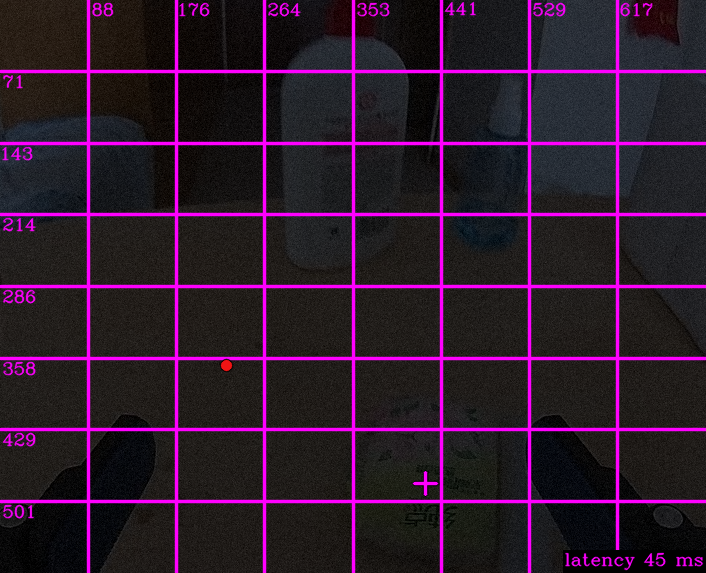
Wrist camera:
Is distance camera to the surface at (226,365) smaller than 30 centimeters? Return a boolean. true
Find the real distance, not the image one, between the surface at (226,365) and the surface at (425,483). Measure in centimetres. ~12.0 centimeters
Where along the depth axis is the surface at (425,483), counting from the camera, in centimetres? ~16.4 centimeters
